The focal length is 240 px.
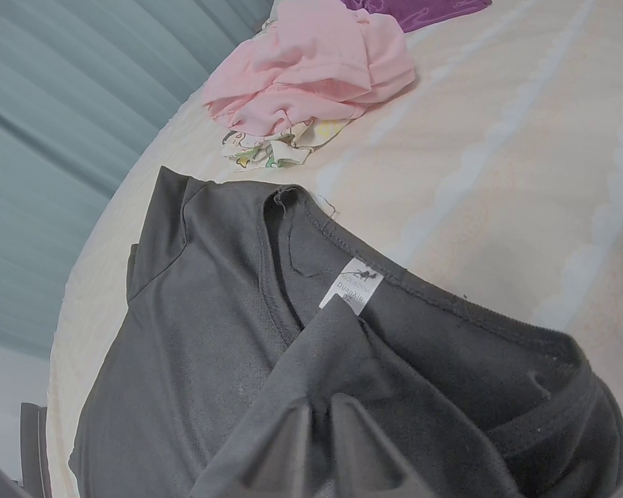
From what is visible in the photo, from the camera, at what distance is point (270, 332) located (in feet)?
0.422

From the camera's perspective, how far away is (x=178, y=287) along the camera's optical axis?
0.204 meters

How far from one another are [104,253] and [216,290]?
58.2 centimetres

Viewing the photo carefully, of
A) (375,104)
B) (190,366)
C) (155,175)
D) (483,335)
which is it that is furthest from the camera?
(155,175)

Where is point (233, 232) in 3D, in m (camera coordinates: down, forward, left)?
(-0.014, 0.184, 0.061)

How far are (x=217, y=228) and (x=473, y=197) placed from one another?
183mm

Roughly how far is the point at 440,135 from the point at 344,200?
0.255ft

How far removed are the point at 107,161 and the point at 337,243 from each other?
1549 millimetres

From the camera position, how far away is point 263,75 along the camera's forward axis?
19.2 centimetres

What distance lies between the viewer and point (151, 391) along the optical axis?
6.55 inches

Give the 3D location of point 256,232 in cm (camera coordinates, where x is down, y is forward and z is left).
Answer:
(-1.2, 16.5, 3.8)

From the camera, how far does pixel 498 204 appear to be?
102 mm

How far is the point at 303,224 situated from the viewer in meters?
0.156

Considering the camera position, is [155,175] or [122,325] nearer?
[122,325]

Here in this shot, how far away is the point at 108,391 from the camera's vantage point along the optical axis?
21.2 cm

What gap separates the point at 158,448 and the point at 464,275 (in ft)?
0.814

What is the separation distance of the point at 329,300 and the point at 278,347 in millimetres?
38

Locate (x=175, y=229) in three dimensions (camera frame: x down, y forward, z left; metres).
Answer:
(-0.024, 0.243, 0.148)

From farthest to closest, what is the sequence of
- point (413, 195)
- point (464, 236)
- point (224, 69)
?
point (224, 69), point (413, 195), point (464, 236)

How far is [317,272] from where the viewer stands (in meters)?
0.135

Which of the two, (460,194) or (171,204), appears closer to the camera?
(460,194)

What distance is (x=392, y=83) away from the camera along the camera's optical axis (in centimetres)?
16.7

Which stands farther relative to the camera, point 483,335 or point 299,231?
point 299,231
